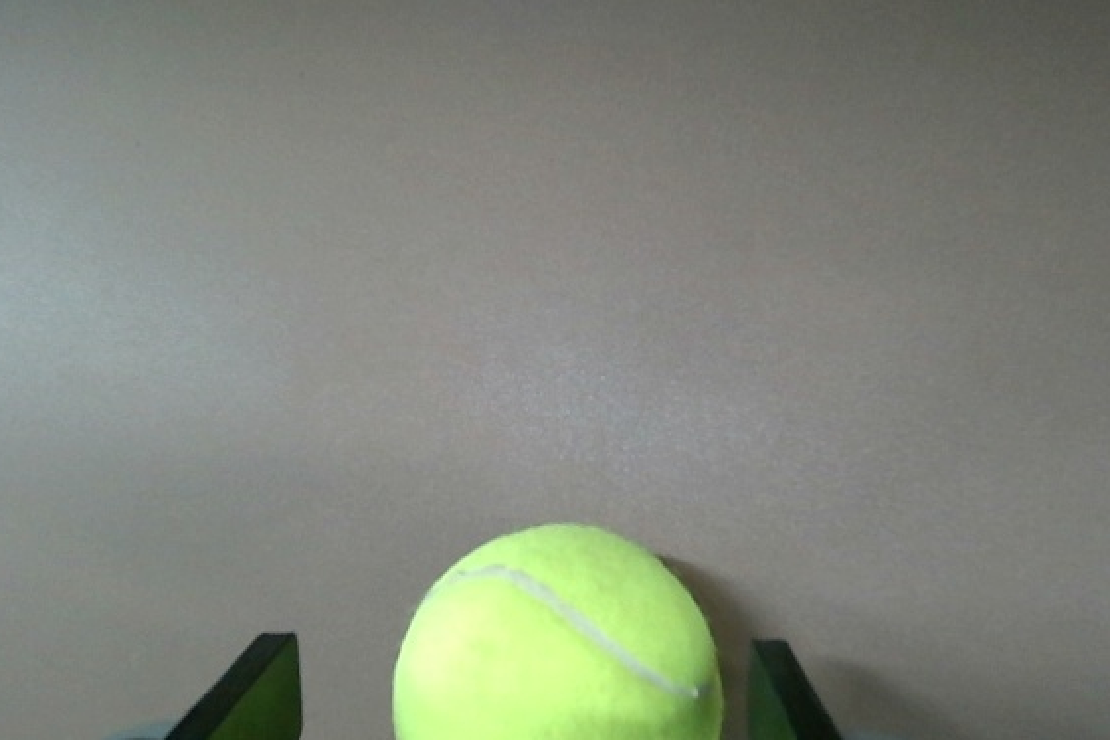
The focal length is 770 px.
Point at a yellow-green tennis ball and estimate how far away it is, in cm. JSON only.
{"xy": [556, 691], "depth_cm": 14.3}
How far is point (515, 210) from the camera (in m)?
0.215
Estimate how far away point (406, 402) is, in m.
0.212
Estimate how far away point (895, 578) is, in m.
0.165
